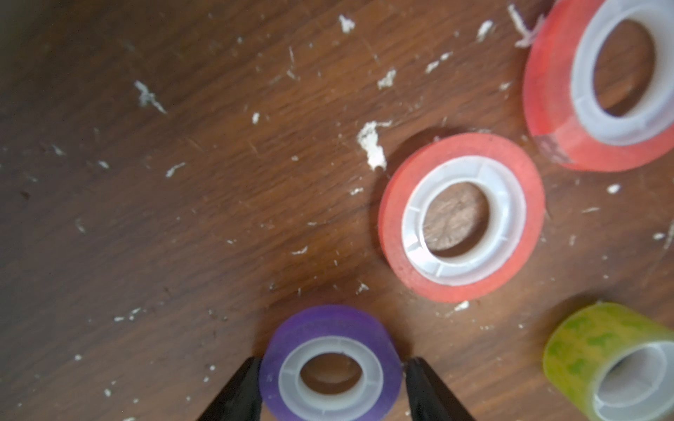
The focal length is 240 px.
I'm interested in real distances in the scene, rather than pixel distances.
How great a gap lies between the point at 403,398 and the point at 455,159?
94mm

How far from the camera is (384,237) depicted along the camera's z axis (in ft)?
0.25

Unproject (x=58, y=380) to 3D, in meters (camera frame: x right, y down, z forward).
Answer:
(-0.108, 0.056, 0.091)

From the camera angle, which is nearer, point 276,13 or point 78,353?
point 276,13

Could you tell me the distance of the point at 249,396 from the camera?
0.256 feet

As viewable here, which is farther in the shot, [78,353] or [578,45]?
[78,353]

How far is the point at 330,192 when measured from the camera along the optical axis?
78mm

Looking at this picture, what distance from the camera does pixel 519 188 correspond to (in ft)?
0.24

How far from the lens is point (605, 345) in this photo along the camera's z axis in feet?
0.27

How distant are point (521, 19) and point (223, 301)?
126 millimetres

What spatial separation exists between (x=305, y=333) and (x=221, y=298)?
1.30 inches

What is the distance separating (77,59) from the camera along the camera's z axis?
0.214 ft

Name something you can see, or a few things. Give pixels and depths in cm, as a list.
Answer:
- purple tape roll (330,363): 9.2 cm

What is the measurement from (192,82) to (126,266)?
2.42 inches

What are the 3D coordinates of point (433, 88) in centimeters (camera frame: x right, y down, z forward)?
(2.9, -3.9, 7.2)

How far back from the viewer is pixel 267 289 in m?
0.09

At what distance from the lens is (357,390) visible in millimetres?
87
